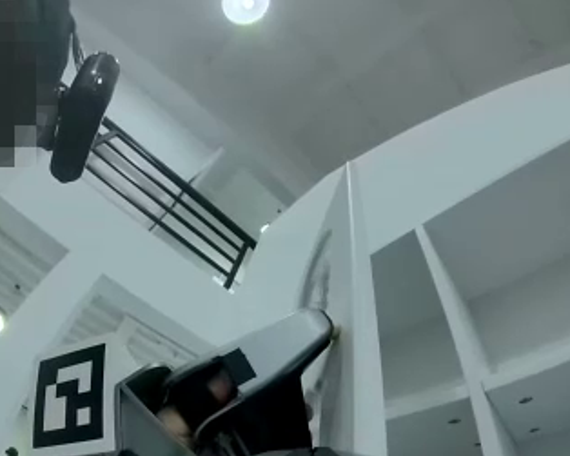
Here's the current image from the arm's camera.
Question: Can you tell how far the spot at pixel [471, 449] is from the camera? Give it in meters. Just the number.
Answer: 0.26

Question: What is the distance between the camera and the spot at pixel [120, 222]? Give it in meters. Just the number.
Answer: 1.60

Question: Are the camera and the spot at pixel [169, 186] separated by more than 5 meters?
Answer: nope

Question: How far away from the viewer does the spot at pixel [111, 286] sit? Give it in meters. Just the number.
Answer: 1.35

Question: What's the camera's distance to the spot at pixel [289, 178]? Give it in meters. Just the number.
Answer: 3.95

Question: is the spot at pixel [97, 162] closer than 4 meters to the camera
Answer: yep

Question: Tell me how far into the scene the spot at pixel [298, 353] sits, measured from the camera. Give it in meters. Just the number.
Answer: 0.15

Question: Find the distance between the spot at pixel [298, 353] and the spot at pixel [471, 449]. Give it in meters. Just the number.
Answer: 0.37

